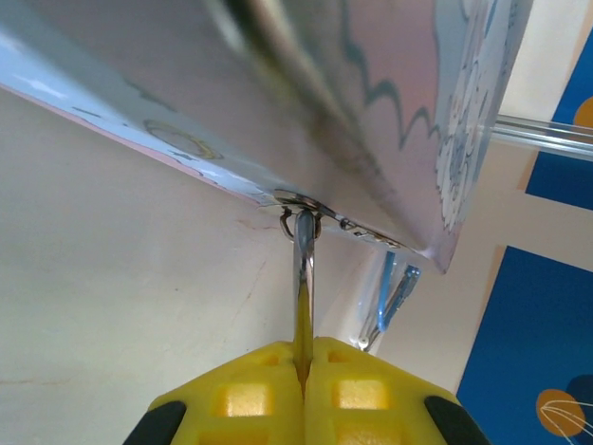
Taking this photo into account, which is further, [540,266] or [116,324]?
[540,266]

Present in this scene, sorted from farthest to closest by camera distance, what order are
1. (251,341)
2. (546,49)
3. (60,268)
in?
(546,49), (251,341), (60,268)

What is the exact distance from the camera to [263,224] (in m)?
0.17

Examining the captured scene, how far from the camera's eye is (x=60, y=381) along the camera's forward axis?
0.340 ft

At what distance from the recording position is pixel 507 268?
0.64 m

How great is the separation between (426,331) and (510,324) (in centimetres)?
13.3

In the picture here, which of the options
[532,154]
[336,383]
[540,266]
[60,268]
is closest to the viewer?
[336,383]

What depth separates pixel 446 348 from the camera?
0.61m

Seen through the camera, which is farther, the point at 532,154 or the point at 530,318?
the point at 532,154

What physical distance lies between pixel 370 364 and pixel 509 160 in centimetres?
77.6

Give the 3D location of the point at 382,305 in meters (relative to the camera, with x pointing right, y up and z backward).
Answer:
(0.097, -0.093, -0.420)

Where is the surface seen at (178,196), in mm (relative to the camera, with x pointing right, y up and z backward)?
(-38, 8, -120)

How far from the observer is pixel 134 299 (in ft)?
0.39

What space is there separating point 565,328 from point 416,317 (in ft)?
0.74

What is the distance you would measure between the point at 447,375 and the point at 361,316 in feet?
0.96

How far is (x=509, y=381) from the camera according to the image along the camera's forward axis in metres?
0.57

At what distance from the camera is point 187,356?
0.15 metres

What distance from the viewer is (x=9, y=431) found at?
0.10 m

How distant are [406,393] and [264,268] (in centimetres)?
12.4

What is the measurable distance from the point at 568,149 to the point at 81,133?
0.82m

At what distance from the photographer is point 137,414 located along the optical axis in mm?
136

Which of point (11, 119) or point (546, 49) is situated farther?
point (546, 49)

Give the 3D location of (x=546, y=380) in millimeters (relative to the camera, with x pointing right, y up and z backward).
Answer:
(377, -238, -558)
